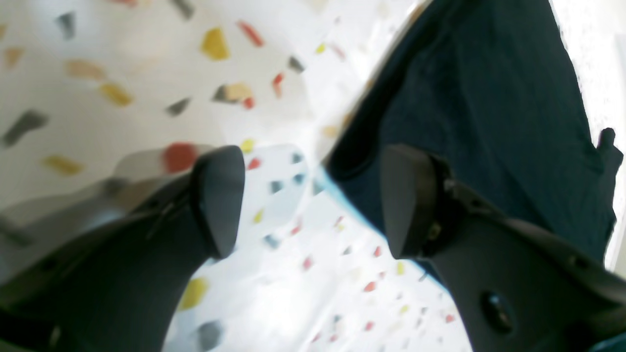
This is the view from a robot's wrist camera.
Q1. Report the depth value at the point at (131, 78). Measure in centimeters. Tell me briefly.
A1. The point at (131, 78) sits about 10.4 centimeters away.

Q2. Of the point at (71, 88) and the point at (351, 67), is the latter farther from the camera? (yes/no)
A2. Yes

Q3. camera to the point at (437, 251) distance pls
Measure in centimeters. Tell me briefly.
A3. Depth: 8.4 centimeters.

